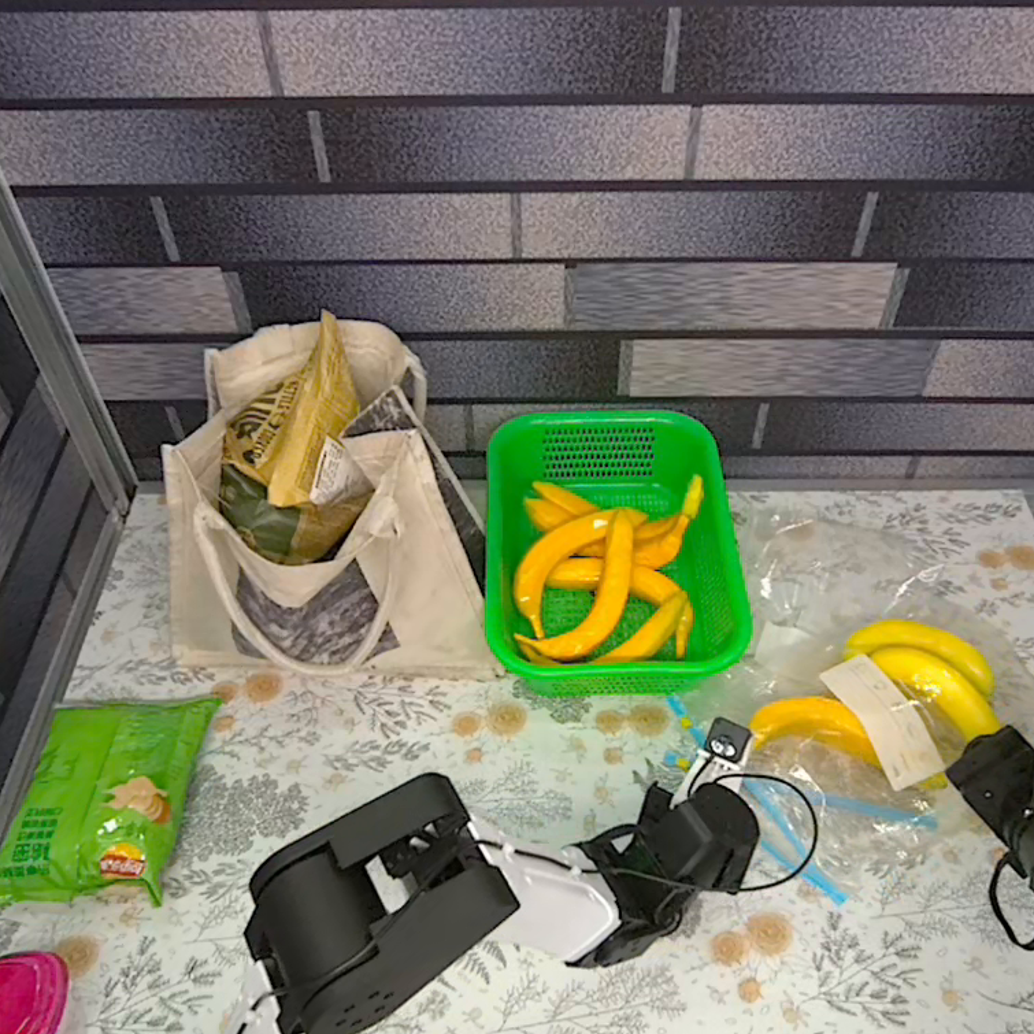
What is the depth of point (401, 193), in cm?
98.8
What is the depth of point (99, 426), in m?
1.18
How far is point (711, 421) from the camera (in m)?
1.21
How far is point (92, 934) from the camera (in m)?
0.89
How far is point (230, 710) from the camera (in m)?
1.03
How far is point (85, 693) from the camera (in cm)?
104.7
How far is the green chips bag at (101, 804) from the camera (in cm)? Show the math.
Real size ≈ 14.7 cm
Endpoints: (25, 781), (177, 826)
Apparent size = sqrt((177 - 25)^2 + (826 - 781)^2) = 159 px
Focal length ≈ 990 px
Distance = focal length * real size / apparent size = 990 * 14.7 / 159 = 91.5 cm
